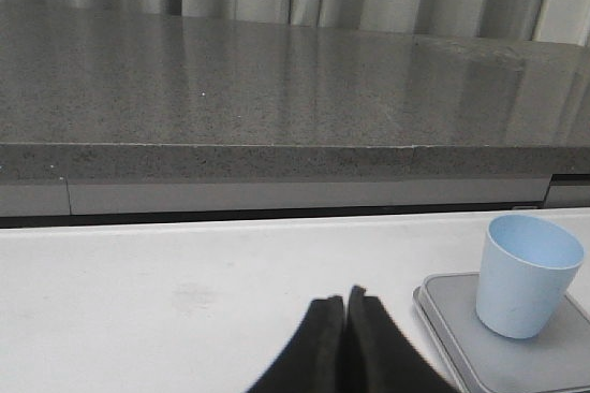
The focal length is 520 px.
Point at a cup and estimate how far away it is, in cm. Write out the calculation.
Position in the image: (530, 247)
Opposite edges: (512, 337), (541, 219)
Apparent size = sqrt((541 - 512)^2 + (337 - 219)^2) = 122 px
True size: about 10.2 cm
Distance from the camera = focal length * true size / apparent size = 520 * 10.2 / 122 = 43.5 cm
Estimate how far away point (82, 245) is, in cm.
53.8
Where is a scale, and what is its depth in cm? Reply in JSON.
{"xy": [559, 384], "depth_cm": 40.2}
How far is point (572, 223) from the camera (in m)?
0.70
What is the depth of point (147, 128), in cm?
56.8
